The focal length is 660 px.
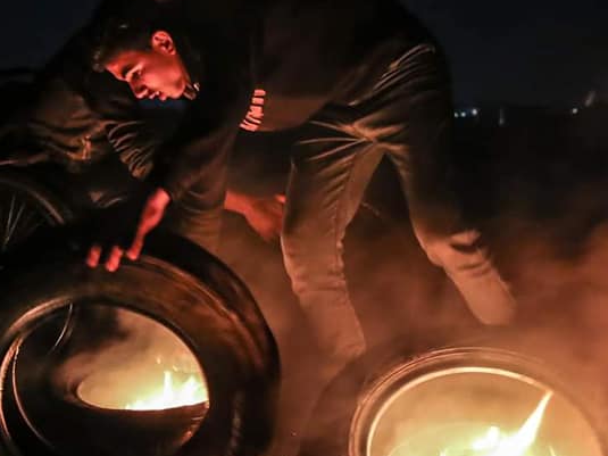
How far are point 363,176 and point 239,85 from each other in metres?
1.17

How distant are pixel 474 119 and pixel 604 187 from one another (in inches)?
185

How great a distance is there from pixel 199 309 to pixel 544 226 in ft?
13.8

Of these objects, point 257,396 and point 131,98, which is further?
point 131,98

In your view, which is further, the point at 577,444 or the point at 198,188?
the point at 198,188

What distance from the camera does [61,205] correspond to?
4.15 metres

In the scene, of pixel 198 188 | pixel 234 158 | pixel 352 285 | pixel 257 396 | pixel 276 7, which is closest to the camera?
pixel 257 396

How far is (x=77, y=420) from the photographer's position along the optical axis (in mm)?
3223

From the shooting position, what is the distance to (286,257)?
370cm

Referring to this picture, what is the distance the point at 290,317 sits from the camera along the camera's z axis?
466 centimetres

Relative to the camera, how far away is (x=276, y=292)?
4.98 m

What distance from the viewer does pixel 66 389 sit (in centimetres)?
352

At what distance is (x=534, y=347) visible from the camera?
2611 mm

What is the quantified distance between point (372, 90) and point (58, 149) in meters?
2.06

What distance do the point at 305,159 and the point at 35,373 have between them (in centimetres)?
181

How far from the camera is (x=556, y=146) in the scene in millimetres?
8875

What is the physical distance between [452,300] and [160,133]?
2.32 meters

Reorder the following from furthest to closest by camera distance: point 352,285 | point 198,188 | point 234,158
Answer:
1. point 234,158
2. point 352,285
3. point 198,188

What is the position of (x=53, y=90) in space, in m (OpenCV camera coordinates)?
(-1.43, -0.79, 3.89)

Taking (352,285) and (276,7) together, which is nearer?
(276,7)

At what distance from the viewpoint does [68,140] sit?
4.11m

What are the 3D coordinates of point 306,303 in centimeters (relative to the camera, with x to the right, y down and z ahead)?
(2, 44, 378)

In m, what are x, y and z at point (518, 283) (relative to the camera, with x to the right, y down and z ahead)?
(1.58, 0.41, 4.72)
